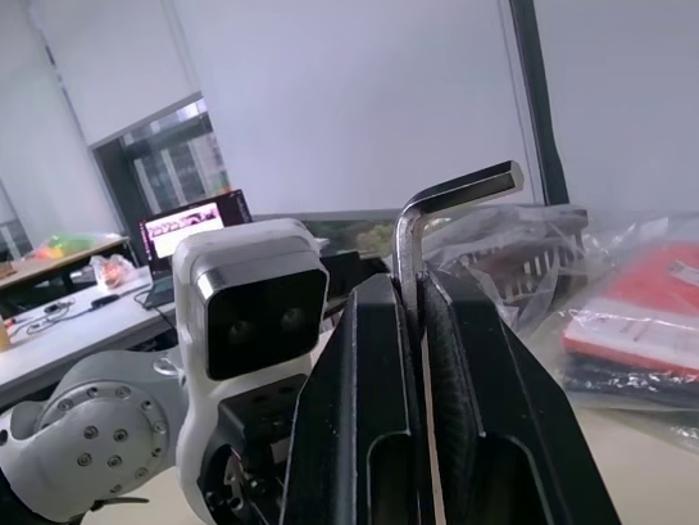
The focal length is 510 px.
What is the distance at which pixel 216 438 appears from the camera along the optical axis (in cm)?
17.4

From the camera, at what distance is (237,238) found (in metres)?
0.161

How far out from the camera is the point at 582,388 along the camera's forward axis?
1.306ft

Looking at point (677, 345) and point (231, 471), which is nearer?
point (231, 471)

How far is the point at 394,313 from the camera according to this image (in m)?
0.076

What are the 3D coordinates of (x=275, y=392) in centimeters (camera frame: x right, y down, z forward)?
(-2.6, 4.5, 17.6)

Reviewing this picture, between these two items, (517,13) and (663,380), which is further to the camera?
(517,13)

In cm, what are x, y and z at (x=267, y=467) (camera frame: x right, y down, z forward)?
(-2.5, 6.4, 15.7)

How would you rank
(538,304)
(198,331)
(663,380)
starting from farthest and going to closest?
(538,304), (663,380), (198,331)

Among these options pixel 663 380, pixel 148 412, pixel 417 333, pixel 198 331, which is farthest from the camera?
pixel 663 380

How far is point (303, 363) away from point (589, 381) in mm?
304

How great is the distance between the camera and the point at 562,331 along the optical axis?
433mm

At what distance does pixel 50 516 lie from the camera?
0.217m

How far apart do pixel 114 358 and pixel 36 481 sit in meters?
0.059

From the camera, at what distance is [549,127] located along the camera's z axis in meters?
0.941

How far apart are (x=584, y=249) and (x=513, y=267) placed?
0.350 ft

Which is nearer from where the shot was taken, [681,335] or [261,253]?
[261,253]

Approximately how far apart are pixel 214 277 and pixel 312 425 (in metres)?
0.093

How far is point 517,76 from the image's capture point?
97.4 centimetres

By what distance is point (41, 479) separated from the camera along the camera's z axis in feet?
0.692

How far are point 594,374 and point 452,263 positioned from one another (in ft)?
0.696

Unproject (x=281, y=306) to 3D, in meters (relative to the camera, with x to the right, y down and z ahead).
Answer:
(-0.021, 0.014, 0.161)

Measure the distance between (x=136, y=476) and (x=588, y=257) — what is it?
0.512 m
